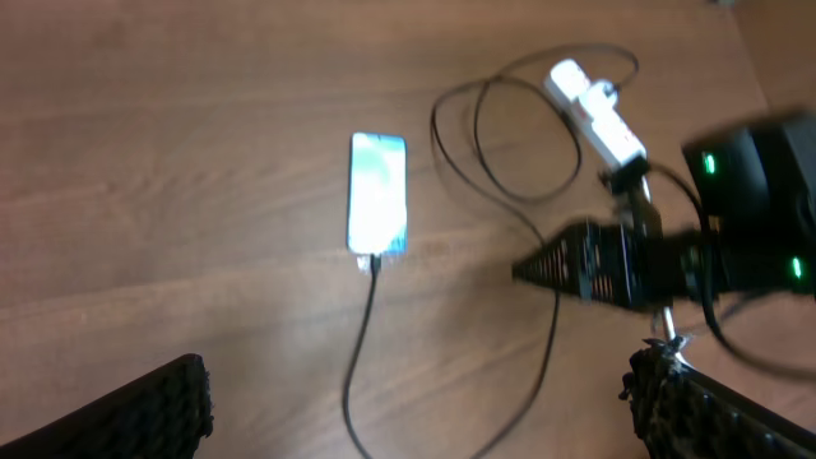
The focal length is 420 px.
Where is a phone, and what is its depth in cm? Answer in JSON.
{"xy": [378, 208], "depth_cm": 53.8}
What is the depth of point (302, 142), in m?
0.54
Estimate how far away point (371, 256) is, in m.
0.53
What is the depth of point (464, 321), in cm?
54.5
